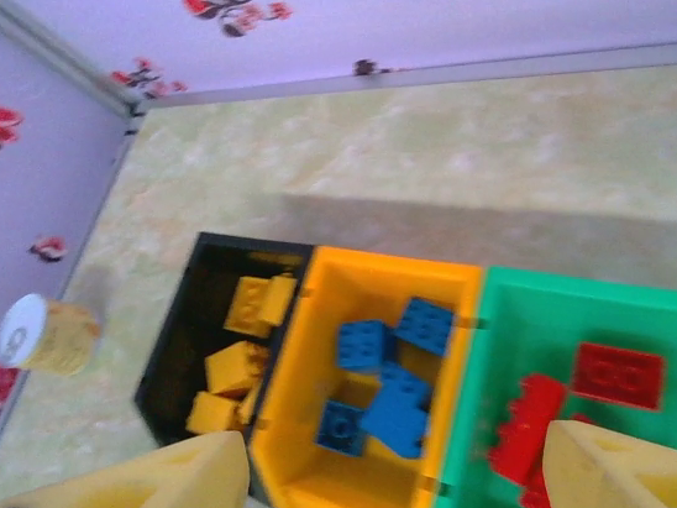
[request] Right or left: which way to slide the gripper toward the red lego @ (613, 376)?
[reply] Looks like right.
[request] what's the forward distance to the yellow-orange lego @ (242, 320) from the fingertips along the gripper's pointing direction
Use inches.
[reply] 11.2 inches from the fingertips.
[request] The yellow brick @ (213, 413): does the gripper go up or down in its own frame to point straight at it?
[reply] You'd move down.
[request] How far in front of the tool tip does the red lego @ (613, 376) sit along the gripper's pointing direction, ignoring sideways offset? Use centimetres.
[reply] Around 15.8 centimetres forward.
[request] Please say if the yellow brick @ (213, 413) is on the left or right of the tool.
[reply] Left, as far as I can tell.
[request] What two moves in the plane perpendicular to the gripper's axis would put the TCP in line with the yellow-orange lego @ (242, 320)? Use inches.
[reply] Move 4.9 inches left and 5.8 inches down.
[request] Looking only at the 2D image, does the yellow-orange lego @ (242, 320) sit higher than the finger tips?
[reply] Yes.
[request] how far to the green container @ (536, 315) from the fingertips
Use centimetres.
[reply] Around 23.6 centimetres to the green container @ (536, 315).
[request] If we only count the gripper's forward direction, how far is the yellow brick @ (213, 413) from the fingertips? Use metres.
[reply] It's 0.223 metres.
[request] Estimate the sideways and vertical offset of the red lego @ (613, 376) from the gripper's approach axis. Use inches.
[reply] It's 5.2 inches right and 4.3 inches down in the gripper's frame.
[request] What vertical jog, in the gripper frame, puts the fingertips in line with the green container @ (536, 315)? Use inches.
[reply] Move 3.5 inches down.
